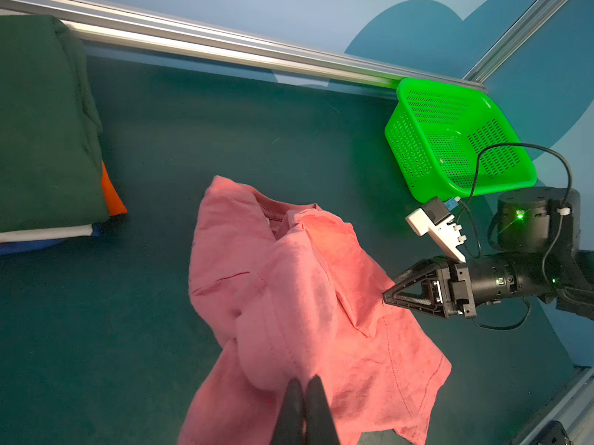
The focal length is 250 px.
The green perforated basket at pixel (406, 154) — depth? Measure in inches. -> 20.2 inches
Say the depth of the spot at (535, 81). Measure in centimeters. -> 59.5 centimeters
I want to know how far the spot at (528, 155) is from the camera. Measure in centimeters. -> 61.1 centimeters
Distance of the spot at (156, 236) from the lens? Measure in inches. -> 12.7 inches
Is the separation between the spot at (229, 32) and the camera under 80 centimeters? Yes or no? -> Yes
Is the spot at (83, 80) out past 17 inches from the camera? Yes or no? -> No
